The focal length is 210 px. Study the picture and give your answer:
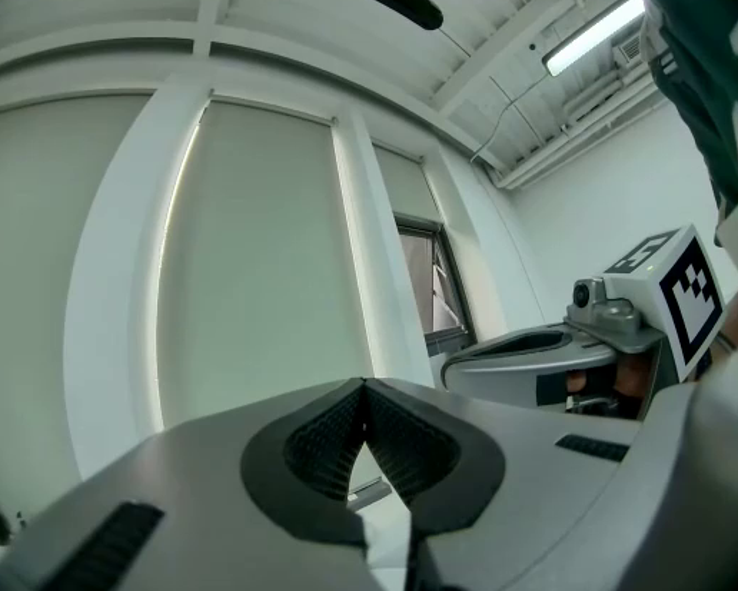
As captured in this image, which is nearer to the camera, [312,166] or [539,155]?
[312,166]

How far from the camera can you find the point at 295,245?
796 millimetres

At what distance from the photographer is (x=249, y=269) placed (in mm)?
684

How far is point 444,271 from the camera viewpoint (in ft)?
4.83

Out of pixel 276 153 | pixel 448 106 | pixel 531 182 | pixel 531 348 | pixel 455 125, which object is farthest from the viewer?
pixel 531 182

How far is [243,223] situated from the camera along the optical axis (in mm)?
704

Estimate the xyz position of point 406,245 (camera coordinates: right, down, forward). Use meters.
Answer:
(0.262, -0.341, 1.445)

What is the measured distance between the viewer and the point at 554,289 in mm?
1880

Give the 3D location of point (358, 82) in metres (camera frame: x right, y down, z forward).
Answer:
(-0.051, -1.262, 0.938)

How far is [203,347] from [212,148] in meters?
0.83

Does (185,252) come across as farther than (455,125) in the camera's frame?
No

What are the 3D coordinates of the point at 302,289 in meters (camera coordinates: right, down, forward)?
(-0.243, -0.019, 0.770)

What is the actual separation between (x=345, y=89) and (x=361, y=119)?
1.109 ft

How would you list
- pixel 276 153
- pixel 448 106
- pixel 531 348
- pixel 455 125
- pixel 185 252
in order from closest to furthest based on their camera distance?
pixel 531 348, pixel 185 252, pixel 276 153, pixel 448 106, pixel 455 125

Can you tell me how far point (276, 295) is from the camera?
714 mm

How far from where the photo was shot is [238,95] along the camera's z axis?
0.75 meters

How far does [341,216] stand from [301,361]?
649mm

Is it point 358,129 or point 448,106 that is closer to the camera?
point 358,129

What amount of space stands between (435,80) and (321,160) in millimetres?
1136

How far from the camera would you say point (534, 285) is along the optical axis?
1.67 meters

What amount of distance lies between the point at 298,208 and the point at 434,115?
4.261 feet

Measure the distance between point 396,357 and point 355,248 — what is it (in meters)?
0.49

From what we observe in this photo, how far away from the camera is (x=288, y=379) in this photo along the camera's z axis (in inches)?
26.13
